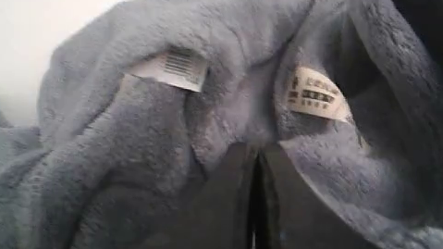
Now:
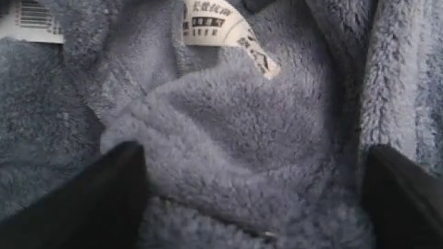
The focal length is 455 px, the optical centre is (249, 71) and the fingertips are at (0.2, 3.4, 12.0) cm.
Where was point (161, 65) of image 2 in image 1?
[255, 120]
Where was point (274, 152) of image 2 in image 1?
[375, 208]
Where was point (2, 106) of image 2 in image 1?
[145, 136]
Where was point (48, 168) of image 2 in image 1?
[151, 192]
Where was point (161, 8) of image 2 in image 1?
[258, 72]
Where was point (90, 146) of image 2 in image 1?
[187, 179]
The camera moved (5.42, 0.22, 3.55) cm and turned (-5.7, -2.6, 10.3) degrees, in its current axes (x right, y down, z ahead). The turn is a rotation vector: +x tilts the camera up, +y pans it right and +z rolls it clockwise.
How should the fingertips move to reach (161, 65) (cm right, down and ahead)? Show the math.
Match in image 1: (255, 120)
Lens distortion: small
Without the rotation = (255, 120) rotated by (5.7, 2.6, -10.3) degrees = (280, 71)
Parallax in x = 280 - 161 = 119 px
Pixels from centre = 280 - 249 = 31 px
Depth = (focal length * move right - pixels from centre * move ahead) / parallax = (455 * 5.42 - 31 * 3.55) / 119 = (2466.1 - 110.05) / 119 = 2356.05 / 119 = 19.8 cm
Right of the camera = (x - centre x) * depth / focal length = (161 - 249) * 19.8 / 455 = -3.8 cm
Down from the camera = (y - centre y) * depth / focal length = (65 - 71) * 19.8 / 455 = -0.3 cm
Offset = (right, down, depth) - fingertips = (-3.8, -0.3, 19.8) - (0.2, 3.4, 12.0) = (-4.0, -3.7, 7.8) cm
Between the fingers? no
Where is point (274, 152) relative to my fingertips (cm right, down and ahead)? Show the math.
Match in image 1: (375, 208)
Lens distortion: small
Without the rotation = (375, 208) rotated by (5.7, 2.6, -10.3) degrees = (413, 136)
Parallax in x = 413 - 274 = 139 px
Pixels from centre = 413 - 249 = 164 px
Depth = (focal length * move right - pixels from centre * move ahead) / parallax = (455 * 5.42 - 164 * 3.55) / 139 = (2466.1 - 582.2) / 139 = 1883.9 / 139 = 13.6 cm
Right of the camera = (x - centre x) * depth / focal length = (274 - 249) * 13.6 / 455 = 0.7 cm
Down from the camera = (y - centre y) * depth / focal length = (152 - 71) * 13.6 / 455 = 2.4 cm
Offset = (right, down, depth) - fingertips = (0.7, 2.4, 13.6) - (0.2, 3.4, 12.0) = (0.5, -1.0, 1.6) cm
Between the fingers? no
